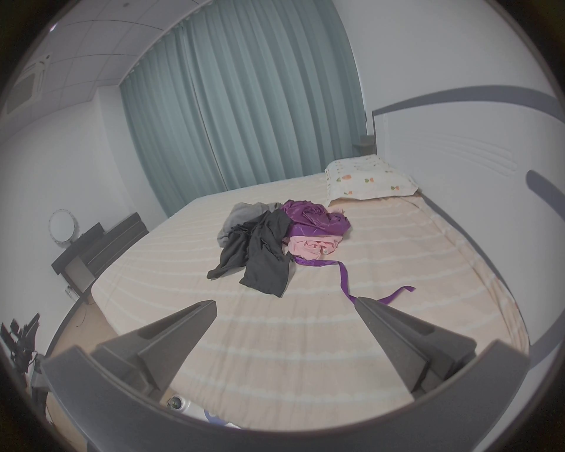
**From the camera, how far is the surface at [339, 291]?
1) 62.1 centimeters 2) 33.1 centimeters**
2) 33.1 centimeters

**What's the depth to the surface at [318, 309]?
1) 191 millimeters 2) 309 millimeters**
2) 309 millimeters

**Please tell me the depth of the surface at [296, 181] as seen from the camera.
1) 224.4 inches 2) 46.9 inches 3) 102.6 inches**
2) 46.9 inches

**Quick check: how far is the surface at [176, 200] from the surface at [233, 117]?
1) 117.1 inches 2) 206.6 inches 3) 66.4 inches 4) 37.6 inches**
3) 66.4 inches

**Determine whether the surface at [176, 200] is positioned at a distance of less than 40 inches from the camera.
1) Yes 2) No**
2) No

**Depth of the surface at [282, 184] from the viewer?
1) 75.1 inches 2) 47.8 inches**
2) 47.8 inches

